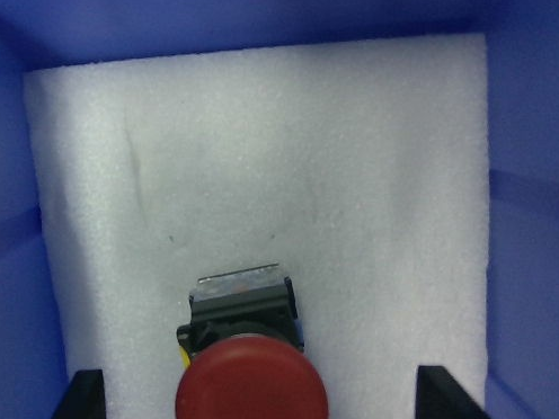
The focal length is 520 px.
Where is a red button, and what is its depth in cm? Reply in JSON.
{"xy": [251, 402], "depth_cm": 12.7}
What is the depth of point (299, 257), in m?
0.202
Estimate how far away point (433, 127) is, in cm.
19.4
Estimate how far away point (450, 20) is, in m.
0.187
